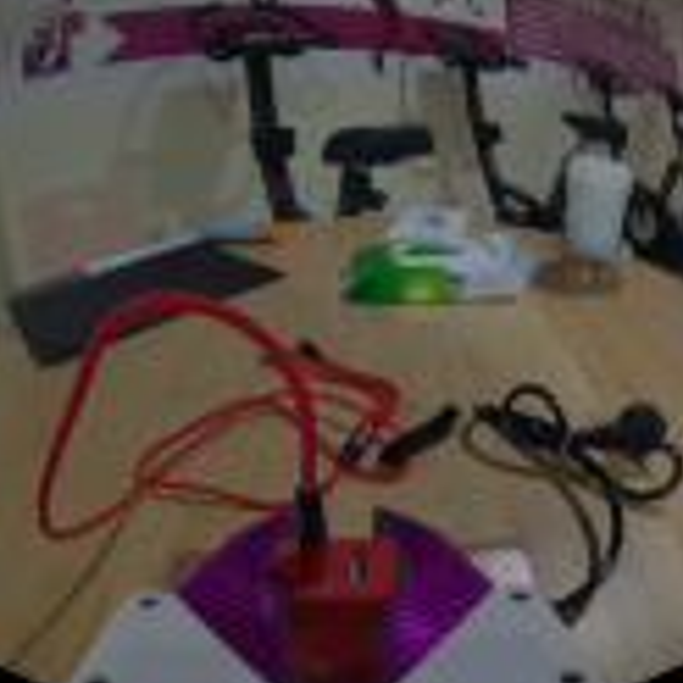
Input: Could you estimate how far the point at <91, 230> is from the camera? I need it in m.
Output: Roughly 1.286 meters
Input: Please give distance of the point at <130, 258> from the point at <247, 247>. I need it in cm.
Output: Roughly 18.2 centimeters
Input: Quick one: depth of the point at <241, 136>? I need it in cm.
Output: Roughly 193.7 centimeters
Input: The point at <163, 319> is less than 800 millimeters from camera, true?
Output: Yes
